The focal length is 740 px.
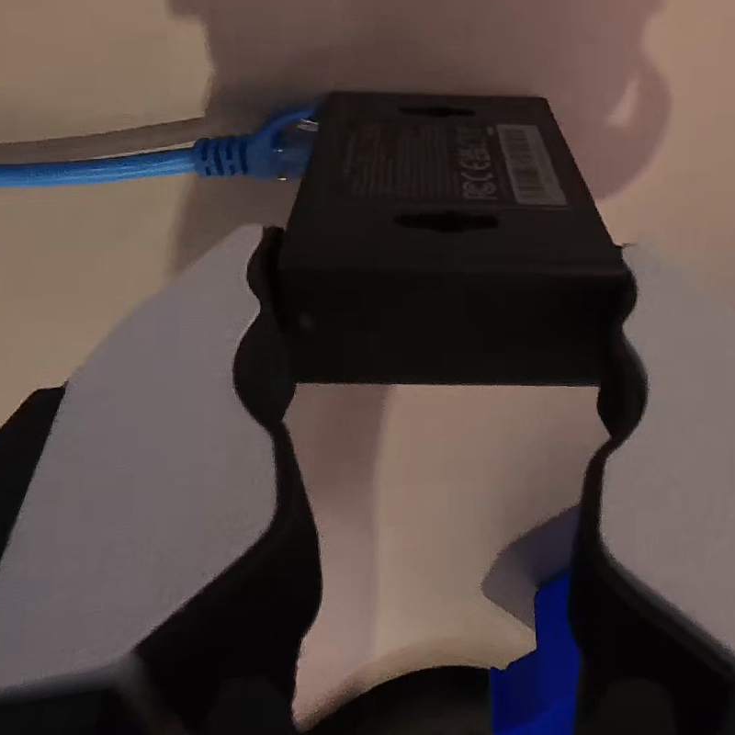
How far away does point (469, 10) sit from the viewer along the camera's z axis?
160mm

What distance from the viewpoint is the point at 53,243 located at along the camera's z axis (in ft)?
0.673

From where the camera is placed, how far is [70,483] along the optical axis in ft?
0.269

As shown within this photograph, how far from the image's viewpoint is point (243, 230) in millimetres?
123

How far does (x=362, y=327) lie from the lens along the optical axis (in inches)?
4.64

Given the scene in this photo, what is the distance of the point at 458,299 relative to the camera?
11.3 centimetres
